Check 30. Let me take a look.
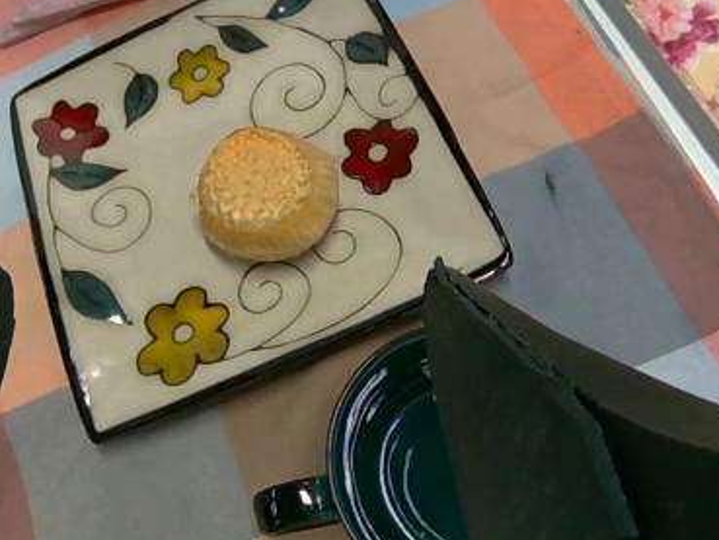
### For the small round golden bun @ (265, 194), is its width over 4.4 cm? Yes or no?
yes

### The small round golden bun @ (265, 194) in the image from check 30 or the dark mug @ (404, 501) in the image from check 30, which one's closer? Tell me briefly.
The nearer one is the dark mug.

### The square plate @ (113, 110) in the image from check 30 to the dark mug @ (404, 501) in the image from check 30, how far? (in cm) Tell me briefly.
It's about 26.3 cm.

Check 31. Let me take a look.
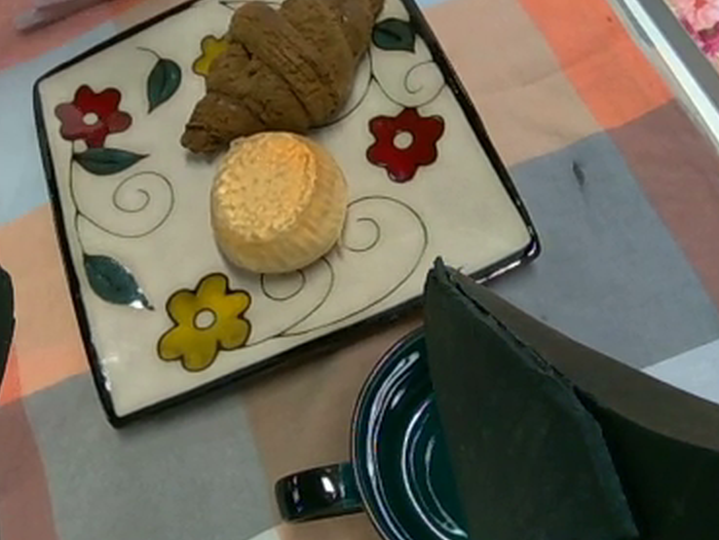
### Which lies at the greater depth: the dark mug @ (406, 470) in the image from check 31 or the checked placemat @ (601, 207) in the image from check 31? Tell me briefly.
It would be the checked placemat.

